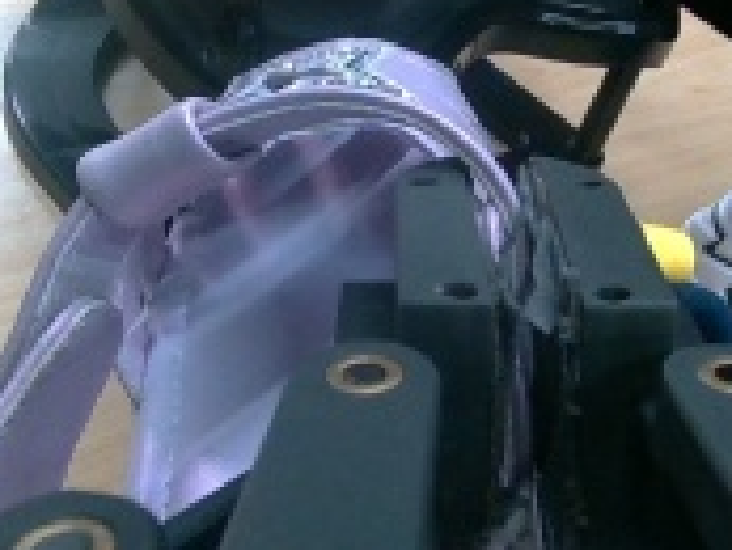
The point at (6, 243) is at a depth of 35 cm.
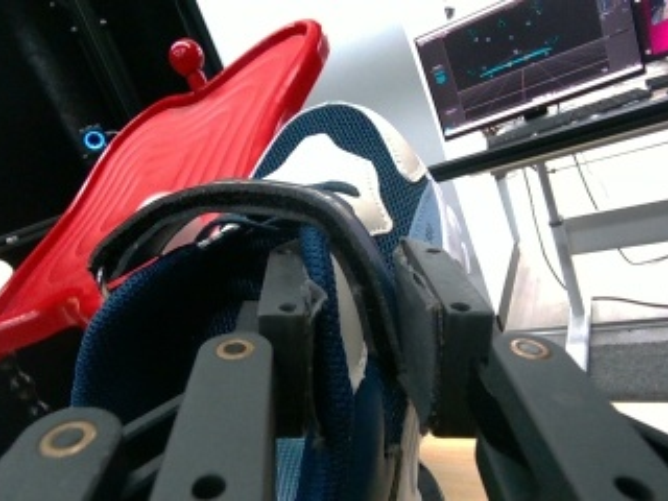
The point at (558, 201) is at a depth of 160 cm.
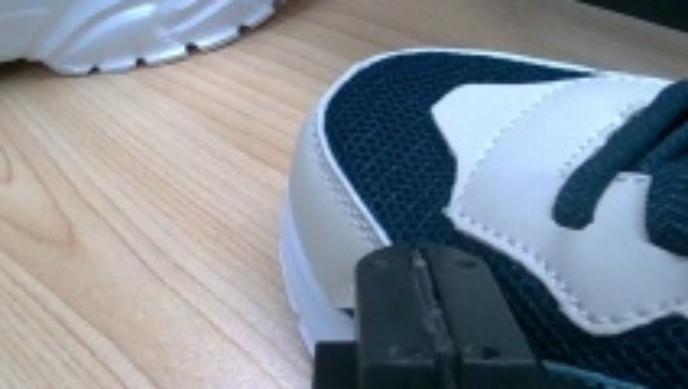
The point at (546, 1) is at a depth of 25 cm.
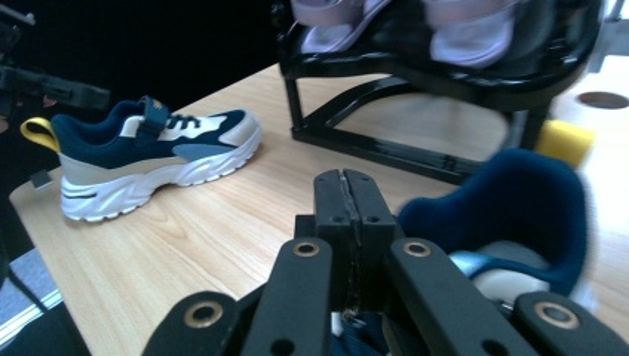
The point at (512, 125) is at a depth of 34 cm.
